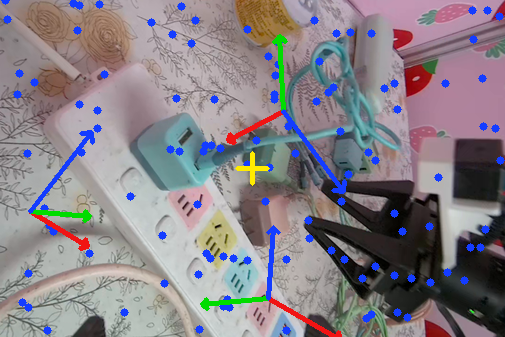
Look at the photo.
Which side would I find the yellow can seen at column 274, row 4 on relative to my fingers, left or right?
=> Right.
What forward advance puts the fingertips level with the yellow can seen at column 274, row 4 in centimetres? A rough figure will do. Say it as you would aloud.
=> Twenty-eight centimetres.
